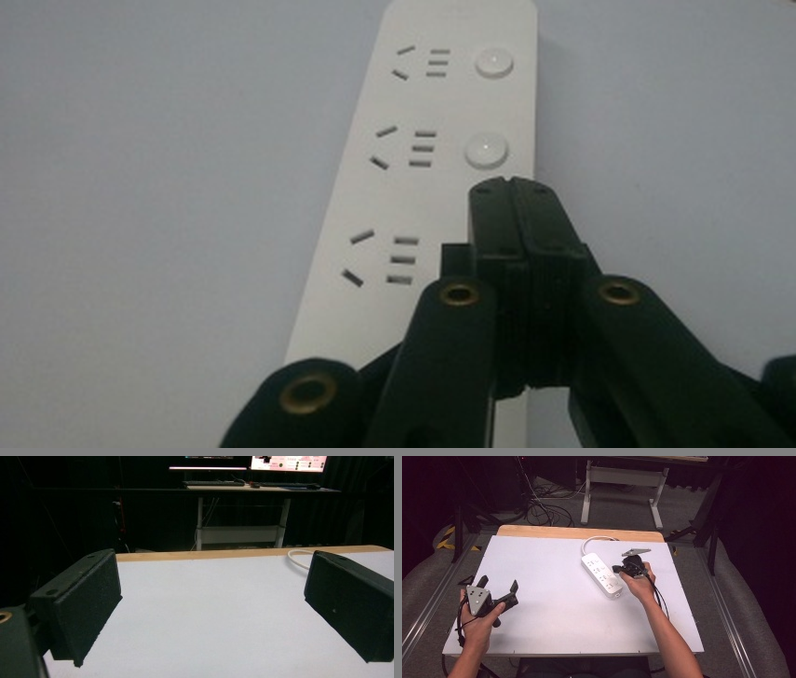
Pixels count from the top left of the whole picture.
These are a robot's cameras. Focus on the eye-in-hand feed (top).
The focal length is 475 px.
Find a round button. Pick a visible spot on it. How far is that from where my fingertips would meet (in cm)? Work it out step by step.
Where the fingertips would meet: pixel (494, 214), depth ≈ 11.2 cm
Round button: pixel (485, 151), depth ≈ 16.2 cm
Ahead = object depth - fingertip depth = 16.2 - 11.2 = 5.0 cm
Right of the fingertips ≈ 0.1 cm
Down from the fingertips ≈ -1.9 cm
Straight-line distance = sqrt(ahead^2 + right^2 + down^2) = sqrt(5.0^2 + 0.1^2 + (-1.9)^2) = 5.3 cm
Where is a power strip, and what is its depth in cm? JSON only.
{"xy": [431, 144], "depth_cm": 16.8}
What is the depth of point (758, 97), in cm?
20.8
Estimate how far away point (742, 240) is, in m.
0.172
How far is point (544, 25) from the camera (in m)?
0.242
